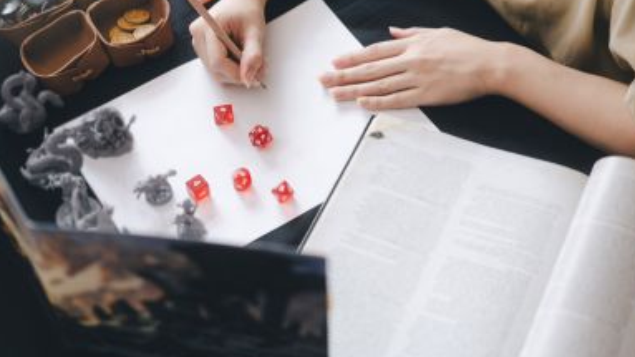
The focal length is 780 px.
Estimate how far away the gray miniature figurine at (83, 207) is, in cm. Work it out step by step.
Edges: (57, 225), (116, 225)
Real size ≈ 5.7 cm
Size in the image = 116 − 57 = 59 px
Distance = focal length × real size / size in the image = 780 × 5.7 / 59 = 75.4 cm
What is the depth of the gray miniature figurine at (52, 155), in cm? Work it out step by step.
Edges: (21, 167), (82, 167)
Real size ≈ 6.1 cm
Size in the image = 82 − 21 = 61 px
Distance = focal length × real size / size in the image = 780 × 6.1 / 61 = 78.0 cm
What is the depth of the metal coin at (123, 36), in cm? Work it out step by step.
Edges: (108, 36), (134, 36)
Real size ≈ 2.9 cm
Size in the image = 134 − 108 = 26 px
Distance = focal length × real size / size in the image = 780 × 2.9 / 26 = 87.0 cm
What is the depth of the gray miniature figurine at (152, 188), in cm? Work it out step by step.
Edges: (133, 189), (172, 189)
Real size ≈ 3.9 cm
Size in the image = 172 − 133 = 39 px
Distance = focal length × real size / size in the image = 780 × 3.9 / 39 = 78.0 cm
